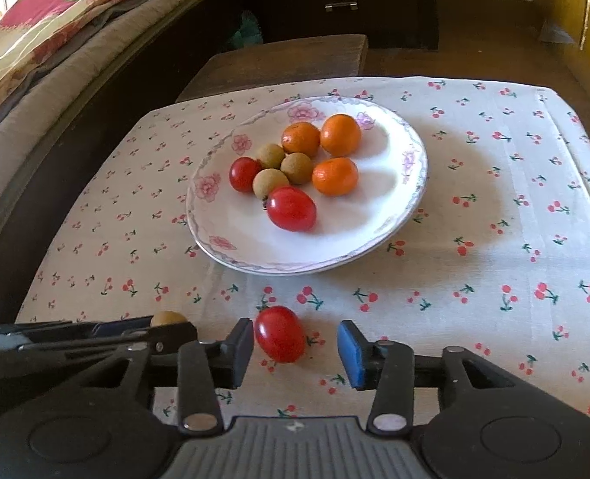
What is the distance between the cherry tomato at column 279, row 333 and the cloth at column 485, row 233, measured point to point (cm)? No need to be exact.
15 cm
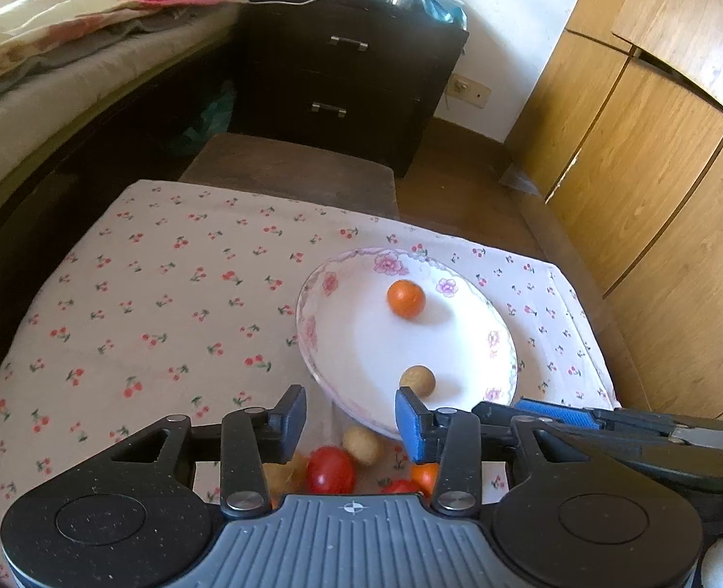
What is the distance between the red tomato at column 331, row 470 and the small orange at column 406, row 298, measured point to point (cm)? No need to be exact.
15 cm
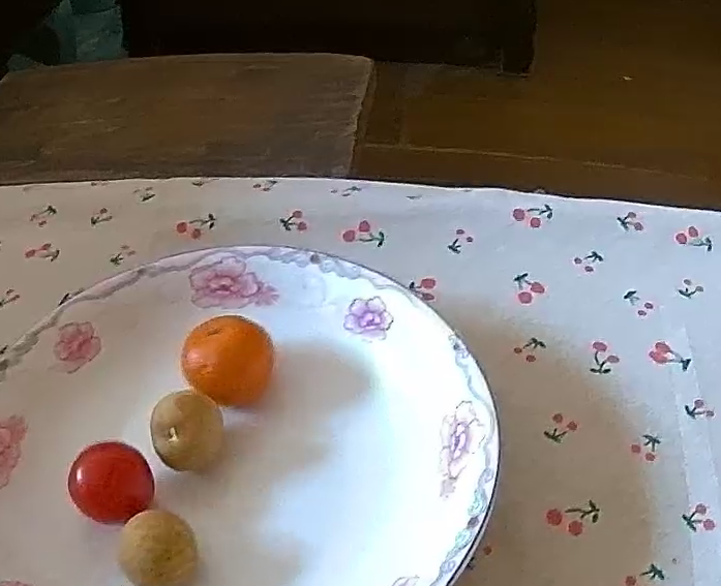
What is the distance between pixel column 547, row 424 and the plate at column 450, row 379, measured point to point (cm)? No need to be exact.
5 cm
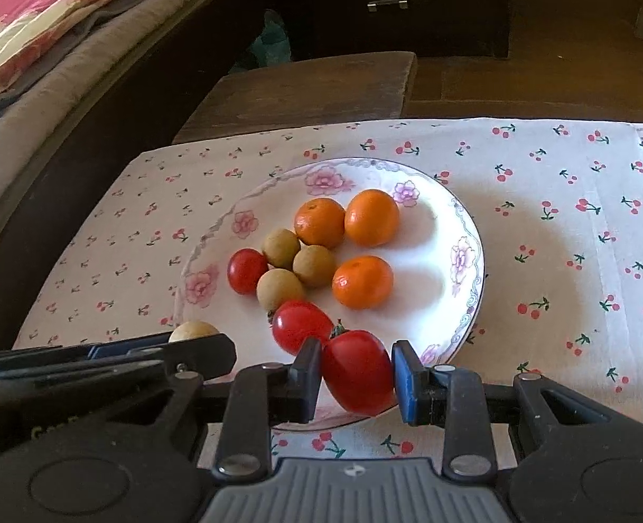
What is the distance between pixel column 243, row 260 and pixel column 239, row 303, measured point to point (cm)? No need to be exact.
3 cm
